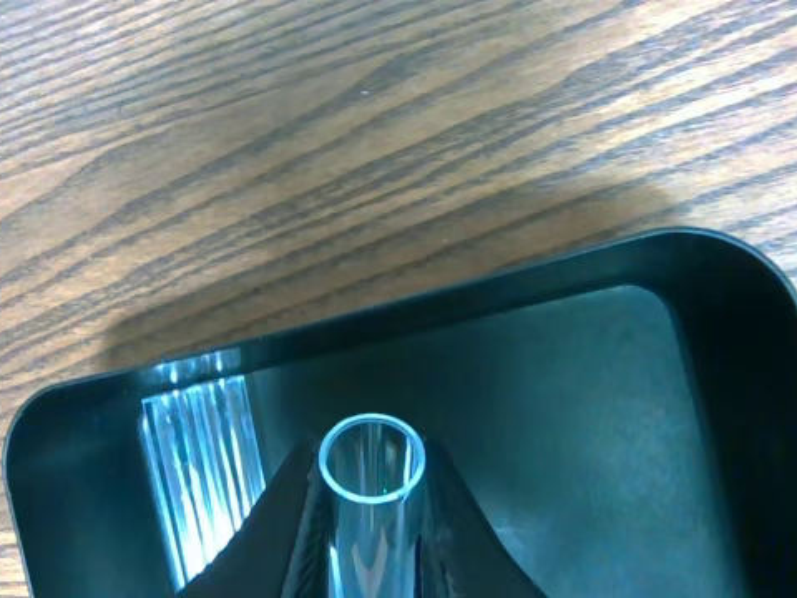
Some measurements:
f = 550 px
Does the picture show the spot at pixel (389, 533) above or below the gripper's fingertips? In the picture, the spot at pixel (389, 533) is below the gripper's fingertips.
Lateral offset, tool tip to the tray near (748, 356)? The left/right displacement of the tray near (748, 356) relative to the tool tip is 3.2 inches to the right.
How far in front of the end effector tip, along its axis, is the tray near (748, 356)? Along the tool axis, the tray near (748, 356) sits beyond the tool tip by 1.1 inches.
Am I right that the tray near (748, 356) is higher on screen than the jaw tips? Yes.
